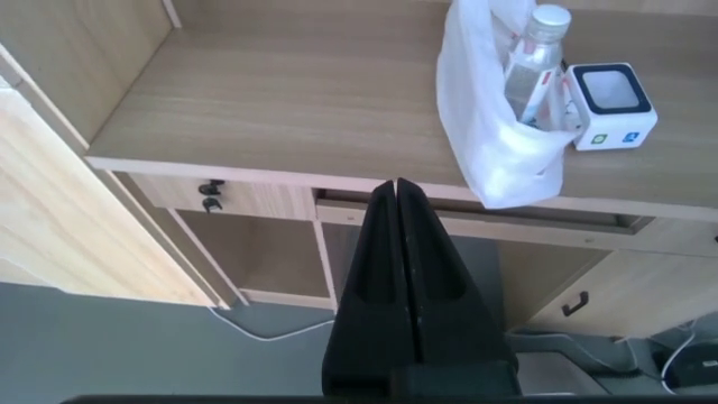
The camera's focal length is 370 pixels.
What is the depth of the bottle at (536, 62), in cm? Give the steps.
True span ≈ 5.7 cm
Edge pixels: (510, 50), (556, 71)
Span in the image = √((556 - 510)² + (71 - 50)²) = 51 px
Depth = focal length × true span / span in the image = 370 × 5.7 / 51 = 41.4 cm
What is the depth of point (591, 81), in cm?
53.1
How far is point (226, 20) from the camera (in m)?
0.730
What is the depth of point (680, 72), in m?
0.638
